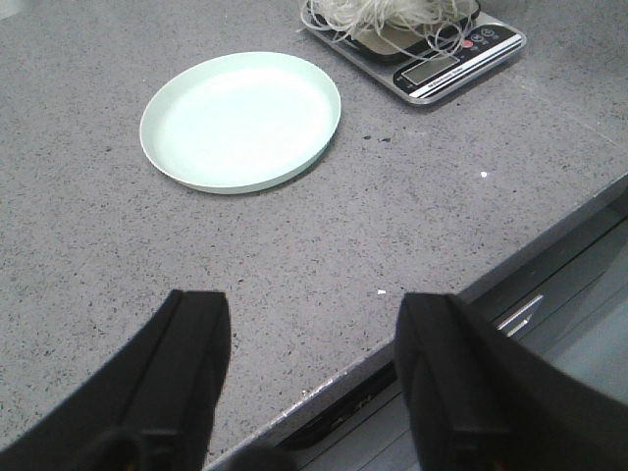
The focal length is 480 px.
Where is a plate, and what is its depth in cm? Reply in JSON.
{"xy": [245, 120], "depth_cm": 45.5}
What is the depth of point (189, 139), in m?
0.45
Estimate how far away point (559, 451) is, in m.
0.07
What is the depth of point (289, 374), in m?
0.31
